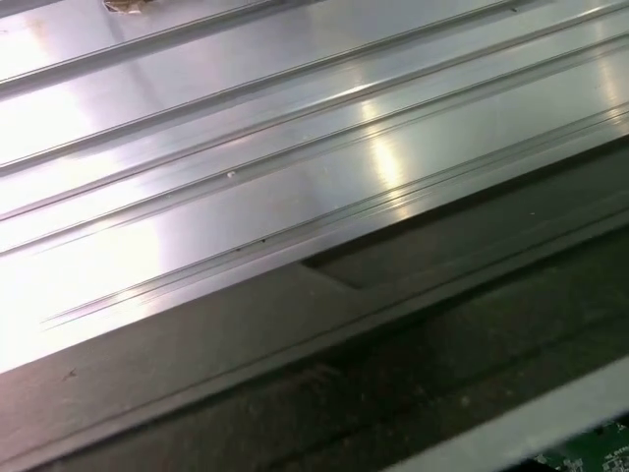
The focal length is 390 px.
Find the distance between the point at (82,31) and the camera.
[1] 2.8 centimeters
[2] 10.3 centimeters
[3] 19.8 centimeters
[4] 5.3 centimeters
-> 3
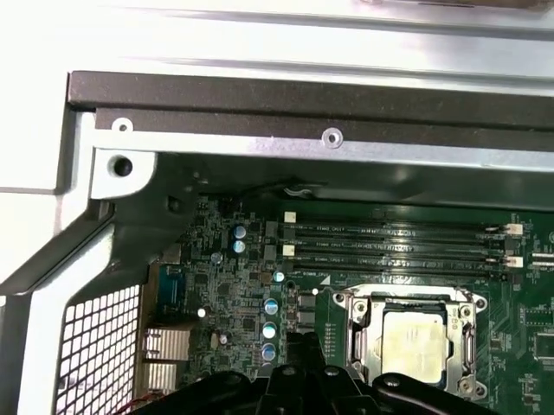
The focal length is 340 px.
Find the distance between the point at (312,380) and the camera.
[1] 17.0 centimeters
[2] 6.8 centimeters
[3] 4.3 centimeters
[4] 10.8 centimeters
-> 4
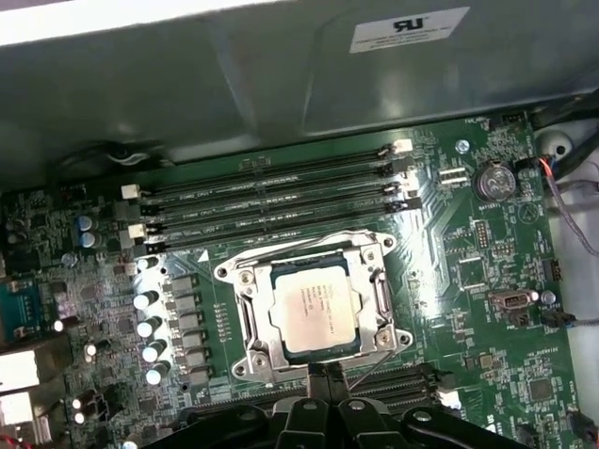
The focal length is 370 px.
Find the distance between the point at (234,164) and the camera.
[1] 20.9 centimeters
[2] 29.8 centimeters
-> 1
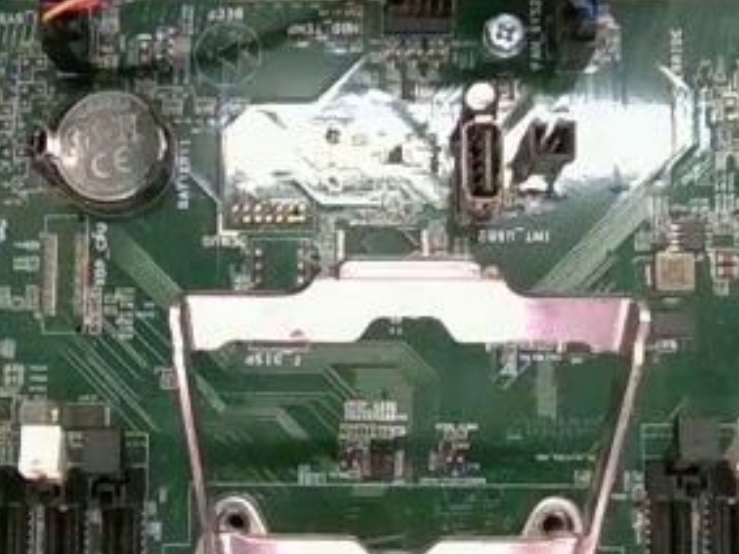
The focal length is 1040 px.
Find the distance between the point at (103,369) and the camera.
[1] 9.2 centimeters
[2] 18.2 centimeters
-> 2
